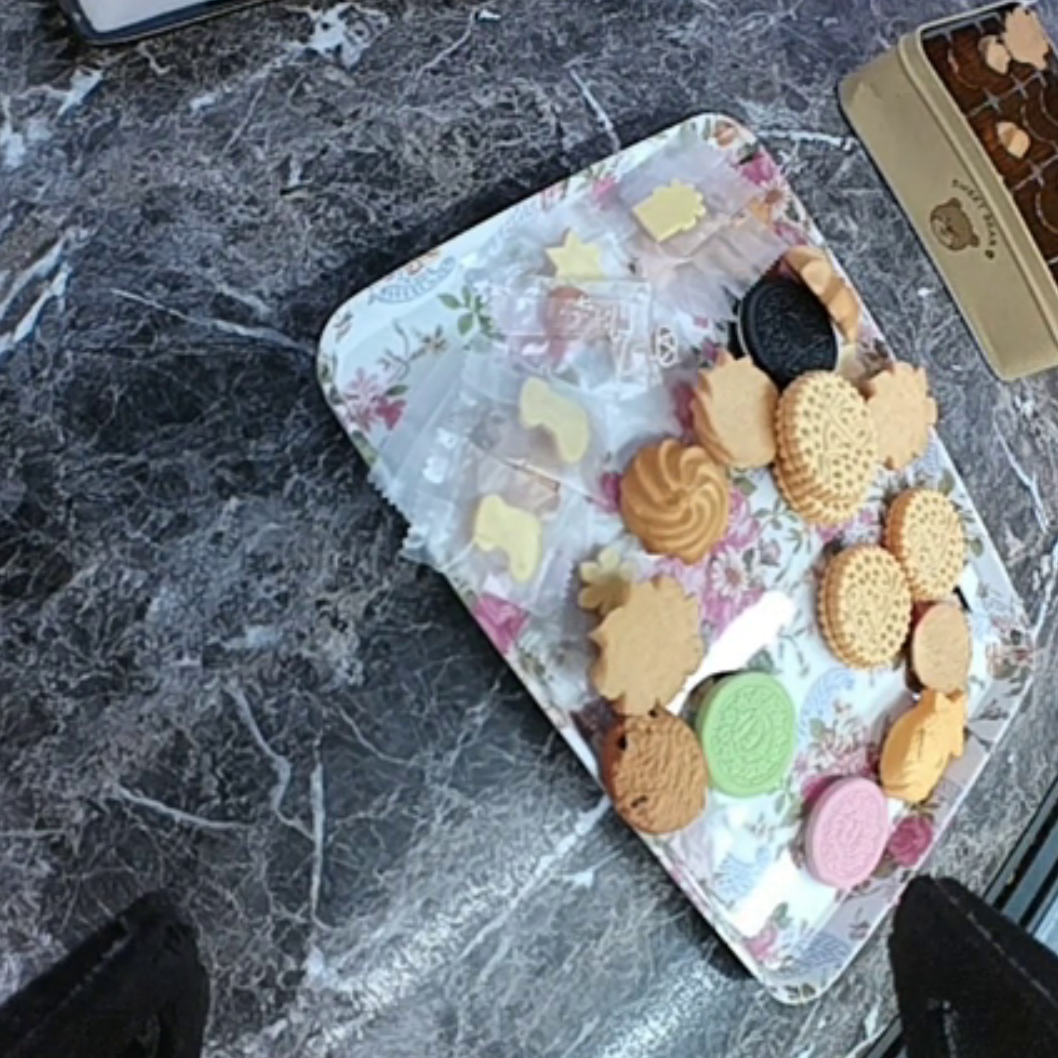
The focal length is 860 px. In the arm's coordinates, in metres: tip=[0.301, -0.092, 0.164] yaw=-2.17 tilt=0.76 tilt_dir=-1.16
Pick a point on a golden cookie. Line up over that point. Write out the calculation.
Golden cookie: pixel (734, 398)
Where the gripper would land: (304, 785)
Offset right in the image ≈ 0.138 m
Offset up in the image ≈ 0.122 m
Image right, in the arm's axes = (cos(yaw), sin(yaw)) = (cos(-2.17), sin(-2.17)) = (-0.564, -0.826)
Image up, in the arm's axes = (-sin(yaw), cos(yaw)) = (0.826, -0.564)
Move = offset right × image right + offset up × image up = 0.138 × (-0.564, -0.826) + 0.122 × (0.826, -0.564) = (0.023, -0.183) m
Goal = tip + move = (0.301, -0.092) + (0.023, -0.183) = (0.324, -0.275) m
Length of the move = √(0.023² + (-0.183)²) = 0.184 m
Already lined up (within 0.02 m)? 0.184 ≥ 0.02, so no
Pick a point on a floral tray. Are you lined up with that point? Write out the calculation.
Floral tray: pixel (789, 926)
Where the gripper would land: (304, 785)
Offset right in the image ≈ 0.176 m
Offset up in the image ≈ -0.071 m
Image right, in the arm's axes = (cos(yaw), sin(yaw)) = (cos(-2.17), sin(-2.17)) = (-0.564, -0.826)
Image up, in the arm's axes = (-sin(yaw), cos(yaw)) = (0.826, -0.564)
Move = offset right × image right + offset up × image up = 0.176 × (-0.564, -0.826) + (-0.071) × (0.826, -0.564) = (-0.158, -0.105) m
Goal = tip + move = (0.301, -0.092) + (-0.158, -0.105) = (0.143, -0.197) m
Length of the move = √((-0.158)² + (-0.105)²) = 0.190 m
Lined up (within 0.02 m)? 0.190 ≥ 0.02, so no
